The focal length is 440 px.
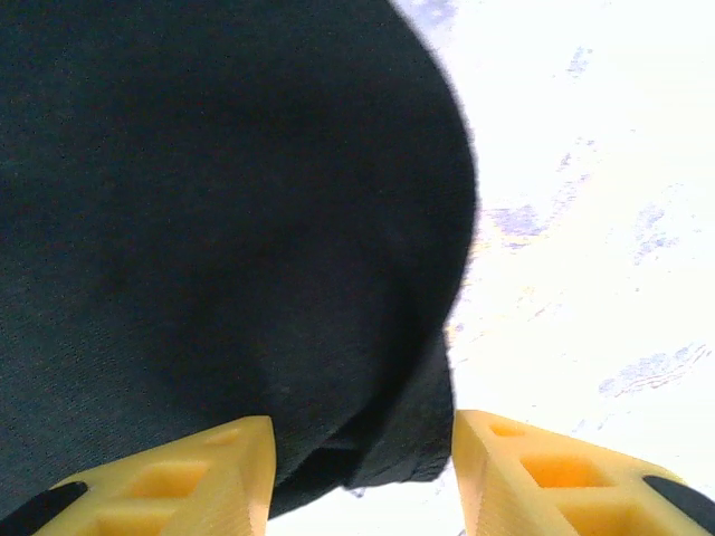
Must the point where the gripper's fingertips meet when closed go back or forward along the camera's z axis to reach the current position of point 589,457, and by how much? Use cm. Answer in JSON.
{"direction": "back", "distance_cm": 2.4}

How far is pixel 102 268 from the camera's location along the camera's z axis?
8.7 centimetres

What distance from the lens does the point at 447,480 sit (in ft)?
0.468

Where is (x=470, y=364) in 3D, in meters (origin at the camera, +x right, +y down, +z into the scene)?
(0.032, 0.027, 0.123)

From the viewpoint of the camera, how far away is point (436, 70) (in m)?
0.087

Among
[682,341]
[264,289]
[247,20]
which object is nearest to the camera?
[247,20]

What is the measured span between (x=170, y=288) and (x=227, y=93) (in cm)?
4.1

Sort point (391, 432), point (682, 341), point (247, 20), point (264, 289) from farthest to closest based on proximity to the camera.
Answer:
point (682, 341) → point (391, 432) → point (264, 289) → point (247, 20)

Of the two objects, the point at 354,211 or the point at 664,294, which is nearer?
the point at 354,211

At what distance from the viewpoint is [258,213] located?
0.090m

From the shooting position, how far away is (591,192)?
0.360ft

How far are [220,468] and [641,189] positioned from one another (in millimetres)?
119

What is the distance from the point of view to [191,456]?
2.84 inches

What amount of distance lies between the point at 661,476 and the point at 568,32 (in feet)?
0.278

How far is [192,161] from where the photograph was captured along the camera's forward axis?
84mm

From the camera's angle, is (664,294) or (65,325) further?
(664,294)

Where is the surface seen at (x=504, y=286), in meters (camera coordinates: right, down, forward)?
(0.038, 0.005, 0.115)

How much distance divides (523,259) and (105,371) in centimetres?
10.2

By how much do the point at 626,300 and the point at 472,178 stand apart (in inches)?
2.74

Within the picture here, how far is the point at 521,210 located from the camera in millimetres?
106

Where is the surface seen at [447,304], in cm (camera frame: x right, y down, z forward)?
(2.3, 0.9, 11.2)

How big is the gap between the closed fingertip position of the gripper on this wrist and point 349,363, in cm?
1.9

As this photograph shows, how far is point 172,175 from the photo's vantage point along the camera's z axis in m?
0.084

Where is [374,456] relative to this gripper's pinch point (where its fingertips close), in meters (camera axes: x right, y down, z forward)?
(0.003, 0.016, 0.025)

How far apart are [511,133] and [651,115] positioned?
39 mm

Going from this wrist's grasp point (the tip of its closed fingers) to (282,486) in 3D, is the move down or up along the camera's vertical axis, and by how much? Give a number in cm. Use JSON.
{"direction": "down", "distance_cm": 2.5}
